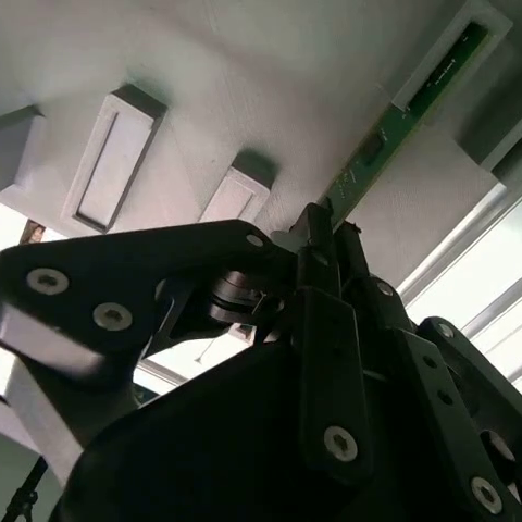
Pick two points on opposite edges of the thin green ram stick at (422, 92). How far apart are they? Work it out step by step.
Physical span ≈ 7.2 cm
Edge pixels: (331, 206), (479, 23)
Span in pixels = sqrt((479 - 331)^2 + (206 - 23)^2) = 235 px
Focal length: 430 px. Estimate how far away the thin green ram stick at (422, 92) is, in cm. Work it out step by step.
Depth = focal length * physical span / span in pixels = 430 * 7.2 / 235 = 13.2 cm
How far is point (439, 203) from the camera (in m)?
0.172
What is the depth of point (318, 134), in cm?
15.9
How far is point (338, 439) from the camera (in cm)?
6.6
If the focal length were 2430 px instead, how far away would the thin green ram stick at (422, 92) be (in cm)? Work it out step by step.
Depth = focal length * physical span / span in pixels = 2430 * 7.2 / 235 = 74.5 cm
